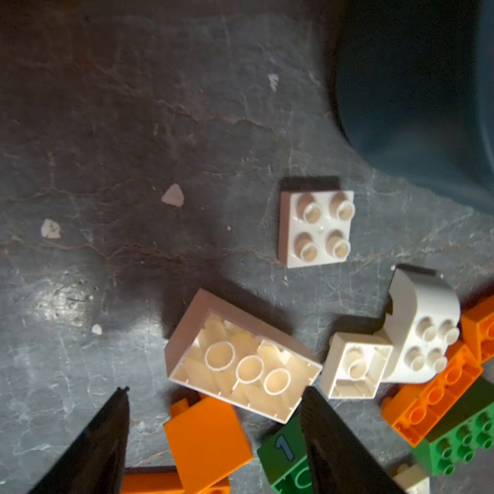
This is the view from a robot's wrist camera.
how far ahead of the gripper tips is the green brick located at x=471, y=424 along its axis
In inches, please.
1.9
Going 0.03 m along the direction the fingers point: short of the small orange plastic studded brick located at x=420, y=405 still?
yes
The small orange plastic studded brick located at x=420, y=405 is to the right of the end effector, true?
yes
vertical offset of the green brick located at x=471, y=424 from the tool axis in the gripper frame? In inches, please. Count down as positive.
3.5
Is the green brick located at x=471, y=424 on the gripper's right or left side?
right
